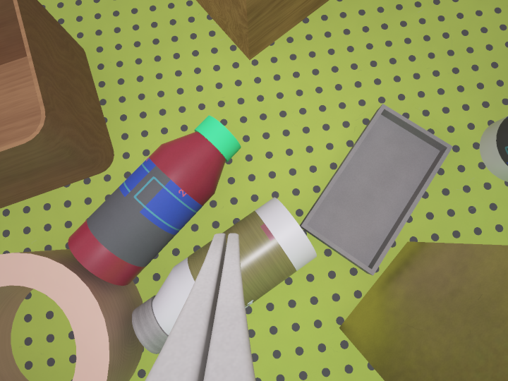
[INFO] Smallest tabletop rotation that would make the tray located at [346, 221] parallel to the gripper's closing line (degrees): 55
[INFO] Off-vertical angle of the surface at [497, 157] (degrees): 1
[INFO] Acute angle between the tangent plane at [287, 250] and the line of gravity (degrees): 70
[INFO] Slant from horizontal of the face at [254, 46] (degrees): 90
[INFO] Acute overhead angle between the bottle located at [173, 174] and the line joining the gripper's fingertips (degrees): 47
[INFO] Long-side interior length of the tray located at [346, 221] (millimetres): 100
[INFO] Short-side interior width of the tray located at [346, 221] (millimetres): 50
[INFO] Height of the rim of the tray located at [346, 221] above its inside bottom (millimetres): 8
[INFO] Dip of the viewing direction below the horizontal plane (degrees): 81
